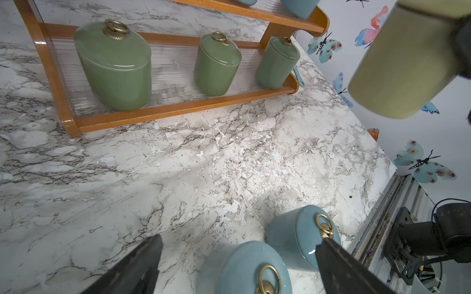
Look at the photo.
the green canister at 282,55 - width - 7.4 centimeters.
distance the pale blue tea canister at 247,265 to the green canister at 282,55 - 36.3 centimeters.
